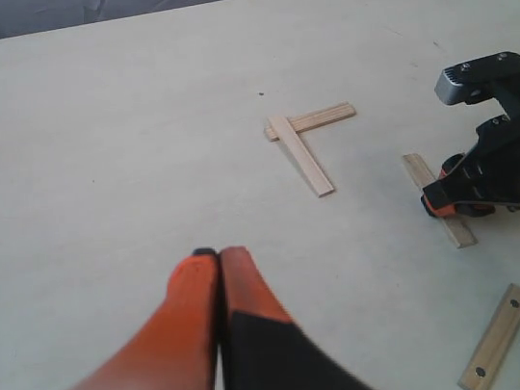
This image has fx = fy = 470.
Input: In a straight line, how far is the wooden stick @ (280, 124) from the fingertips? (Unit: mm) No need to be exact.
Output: 429
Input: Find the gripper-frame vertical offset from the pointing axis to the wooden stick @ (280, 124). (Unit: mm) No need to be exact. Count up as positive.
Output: -84
